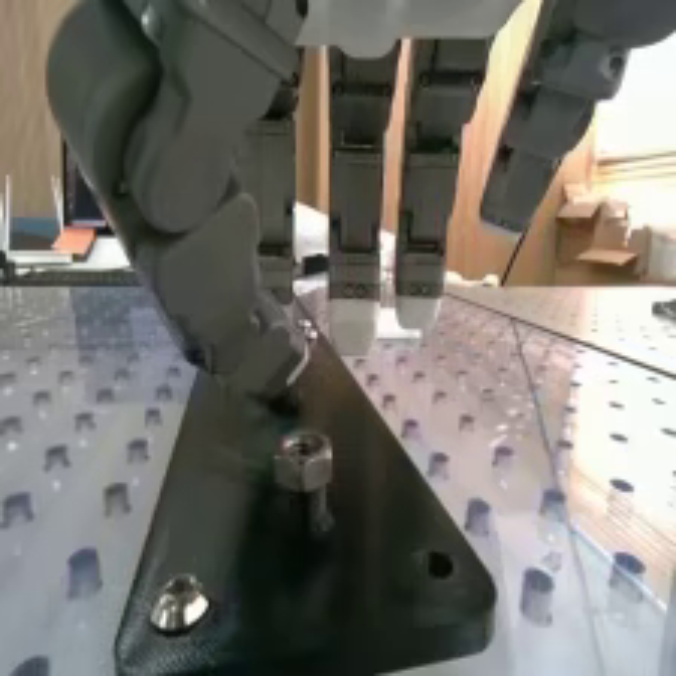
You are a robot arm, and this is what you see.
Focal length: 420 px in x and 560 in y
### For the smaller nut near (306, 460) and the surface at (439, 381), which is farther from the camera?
The surface at (439, 381)

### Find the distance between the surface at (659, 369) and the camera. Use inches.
Roughly 9 inches

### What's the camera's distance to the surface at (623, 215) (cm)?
Roughly 285 centimeters

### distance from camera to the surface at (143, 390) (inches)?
Roughly 7 inches

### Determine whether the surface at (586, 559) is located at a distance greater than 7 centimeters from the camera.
Yes

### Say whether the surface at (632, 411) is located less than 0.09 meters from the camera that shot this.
No

